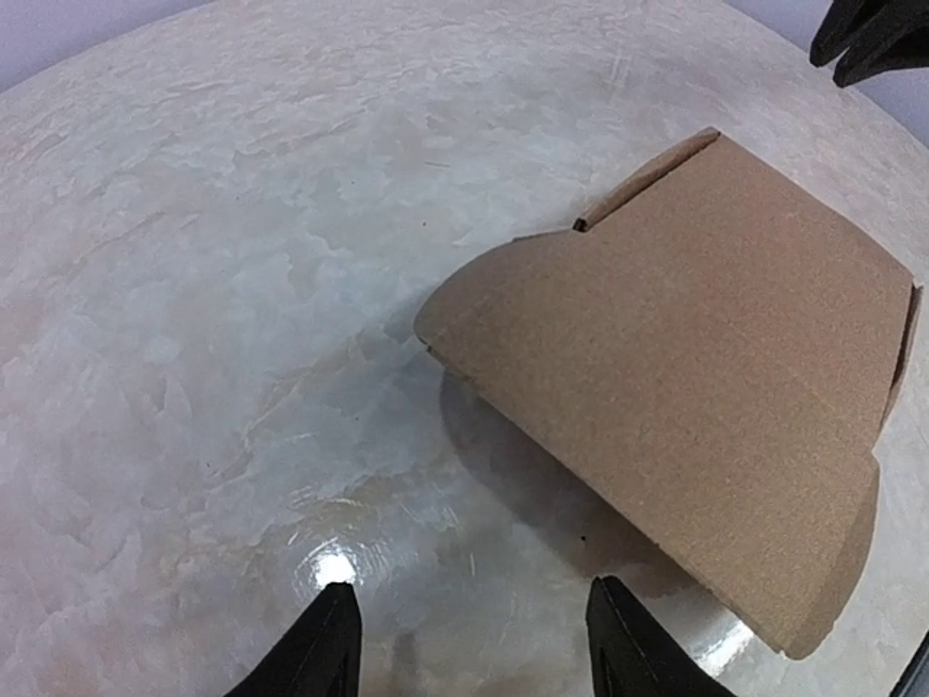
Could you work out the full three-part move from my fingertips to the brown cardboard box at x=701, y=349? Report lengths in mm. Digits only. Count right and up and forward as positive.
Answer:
[58, 35, 44]
